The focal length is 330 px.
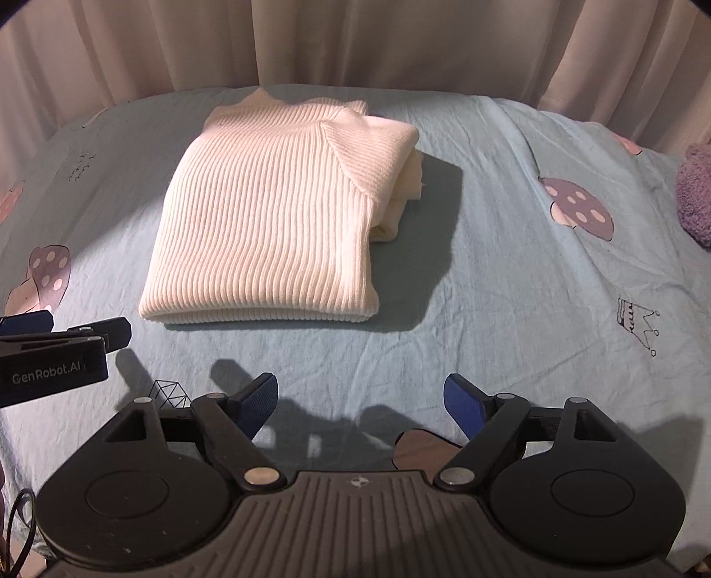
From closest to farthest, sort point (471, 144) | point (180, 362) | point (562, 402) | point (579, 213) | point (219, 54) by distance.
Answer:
point (562, 402)
point (180, 362)
point (579, 213)
point (471, 144)
point (219, 54)

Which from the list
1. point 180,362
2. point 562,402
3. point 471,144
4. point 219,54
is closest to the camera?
point 562,402

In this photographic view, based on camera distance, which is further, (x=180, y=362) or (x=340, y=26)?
(x=340, y=26)

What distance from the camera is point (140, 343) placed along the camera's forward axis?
0.238 meters

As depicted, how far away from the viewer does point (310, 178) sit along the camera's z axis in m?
0.241

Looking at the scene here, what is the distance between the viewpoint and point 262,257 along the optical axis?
229 millimetres

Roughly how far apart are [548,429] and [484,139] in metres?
0.370

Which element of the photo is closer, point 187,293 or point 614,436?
point 614,436

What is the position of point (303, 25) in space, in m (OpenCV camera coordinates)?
(-0.090, -0.438, 0.377)

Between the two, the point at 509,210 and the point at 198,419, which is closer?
the point at 198,419

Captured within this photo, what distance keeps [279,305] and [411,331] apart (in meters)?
0.096

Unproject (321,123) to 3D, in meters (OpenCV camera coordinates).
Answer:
(-0.038, -0.170, 0.279)

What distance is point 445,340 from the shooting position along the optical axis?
0.765 ft

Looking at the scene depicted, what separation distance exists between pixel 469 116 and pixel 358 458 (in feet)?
1.380

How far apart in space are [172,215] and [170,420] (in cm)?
23.0

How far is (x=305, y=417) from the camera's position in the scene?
0.698 feet

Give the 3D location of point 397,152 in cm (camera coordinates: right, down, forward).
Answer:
(3.0, -12.4, 25.0)

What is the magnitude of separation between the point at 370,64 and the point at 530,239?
15.84 inches

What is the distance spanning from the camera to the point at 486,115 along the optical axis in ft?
1.233

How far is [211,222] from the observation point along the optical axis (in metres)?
0.242

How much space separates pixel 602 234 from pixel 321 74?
0.488 metres

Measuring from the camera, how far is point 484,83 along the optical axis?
448mm

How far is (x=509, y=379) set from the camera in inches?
8.21
